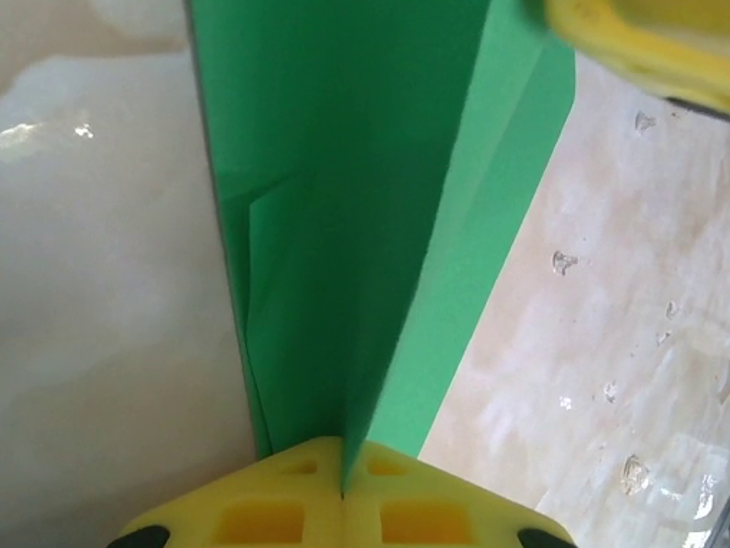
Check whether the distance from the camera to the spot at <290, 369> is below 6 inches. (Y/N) Y
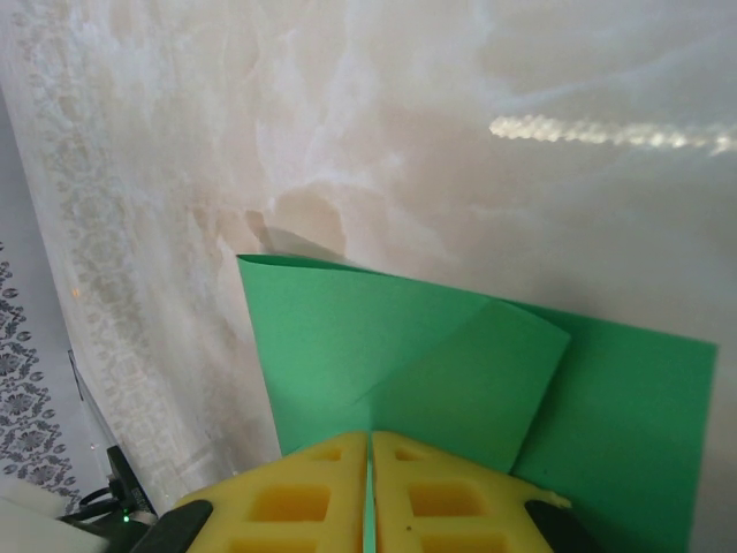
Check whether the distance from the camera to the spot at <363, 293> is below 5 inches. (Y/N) Y
